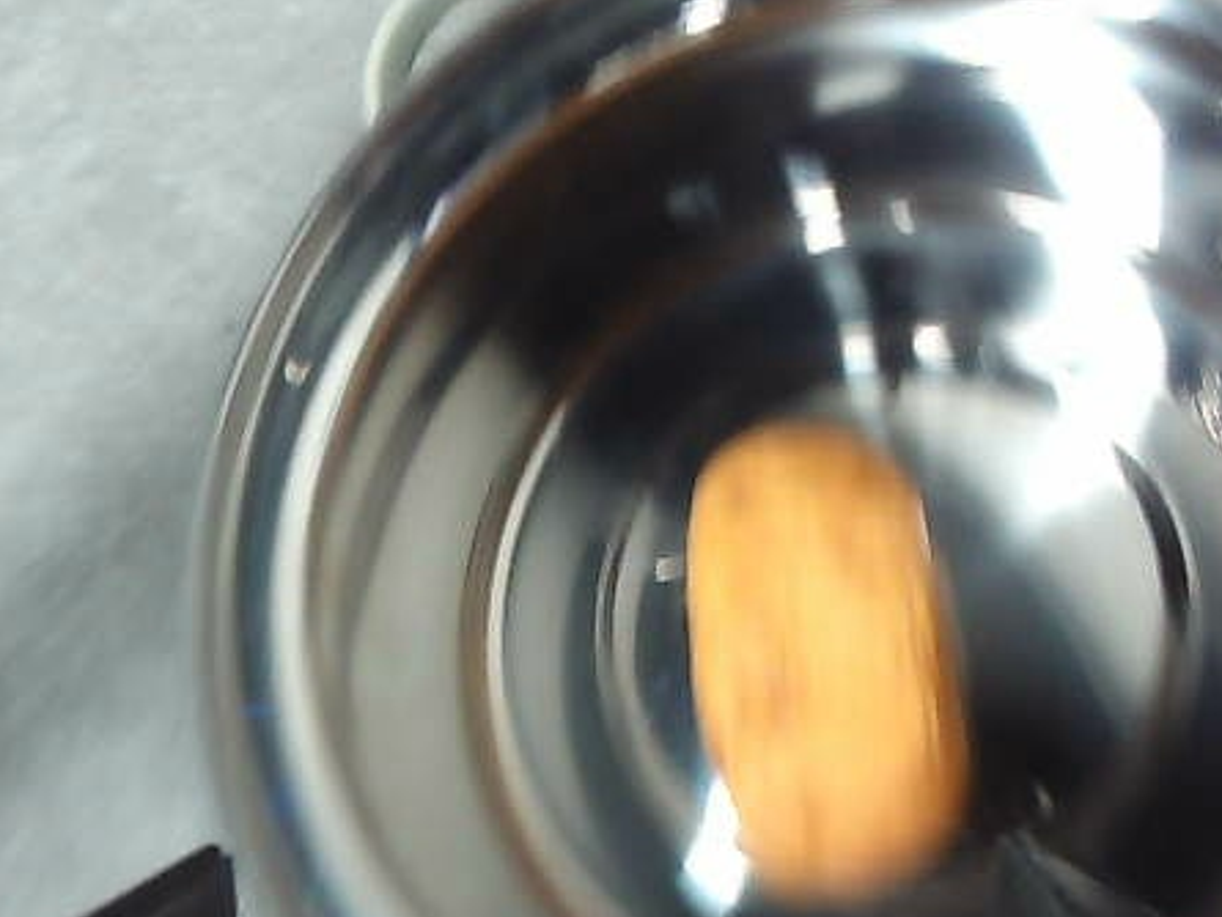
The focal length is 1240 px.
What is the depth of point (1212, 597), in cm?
25.9
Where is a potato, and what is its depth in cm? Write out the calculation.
Location: (822, 649)
Edge pixels: (783, 424), (862, 898)
Apparent size = sqrt((862 - 783)^2 + (898 - 424)^2) = 481 px
Real size: about 9.7 cm
Depth = focal length * real size / apparent size = 1240 * 9.7 / 481 = 25.0 cm
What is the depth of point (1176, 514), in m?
0.267
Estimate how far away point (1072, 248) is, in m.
0.253
